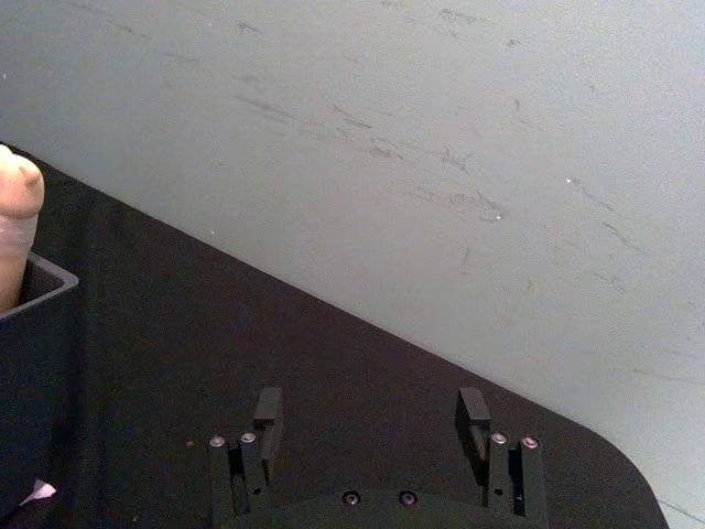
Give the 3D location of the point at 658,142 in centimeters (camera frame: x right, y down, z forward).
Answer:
(23.8, -9.4, 33.2)

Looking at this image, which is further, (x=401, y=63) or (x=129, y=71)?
(x=129, y=71)

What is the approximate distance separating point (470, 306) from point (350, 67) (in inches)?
9.84

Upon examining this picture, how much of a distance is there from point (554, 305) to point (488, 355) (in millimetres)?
83

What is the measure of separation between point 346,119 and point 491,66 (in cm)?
13.0

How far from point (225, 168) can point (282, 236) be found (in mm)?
92

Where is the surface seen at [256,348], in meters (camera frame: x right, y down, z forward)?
(-0.079, 0.070, 0.363)

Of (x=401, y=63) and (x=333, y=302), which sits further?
(x=333, y=302)

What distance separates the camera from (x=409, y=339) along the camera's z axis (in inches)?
18.14

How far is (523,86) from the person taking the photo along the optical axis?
34.5cm

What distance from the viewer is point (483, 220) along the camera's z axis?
0.393 m

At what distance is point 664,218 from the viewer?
35.0 cm

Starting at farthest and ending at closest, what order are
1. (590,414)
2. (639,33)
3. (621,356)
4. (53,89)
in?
(53,89)
(590,414)
(621,356)
(639,33)

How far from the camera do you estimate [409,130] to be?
38.4 cm

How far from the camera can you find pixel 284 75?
39.9cm

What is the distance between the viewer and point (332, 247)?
0.447m

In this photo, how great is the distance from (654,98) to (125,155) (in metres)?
0.504

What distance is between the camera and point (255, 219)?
0.461m

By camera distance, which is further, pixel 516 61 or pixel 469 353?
pixel 469 353

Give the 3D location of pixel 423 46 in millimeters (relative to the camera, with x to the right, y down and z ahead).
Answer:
(61, -180, 356)

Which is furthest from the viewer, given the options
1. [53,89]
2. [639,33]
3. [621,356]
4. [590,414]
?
[53,89]

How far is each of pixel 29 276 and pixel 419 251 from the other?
1.047 ft

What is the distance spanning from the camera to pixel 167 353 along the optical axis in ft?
1.076
